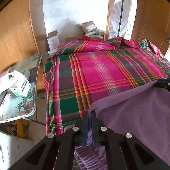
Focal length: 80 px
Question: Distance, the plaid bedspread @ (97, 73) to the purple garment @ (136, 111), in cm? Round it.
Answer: Approximately 14 cm.

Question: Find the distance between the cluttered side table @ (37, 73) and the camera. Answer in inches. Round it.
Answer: Approximately 17 in.

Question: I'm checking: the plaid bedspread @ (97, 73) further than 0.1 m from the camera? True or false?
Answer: True.

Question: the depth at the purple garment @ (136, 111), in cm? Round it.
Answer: Approximately 13 cm.

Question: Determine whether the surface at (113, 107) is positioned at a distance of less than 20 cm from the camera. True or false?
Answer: True.

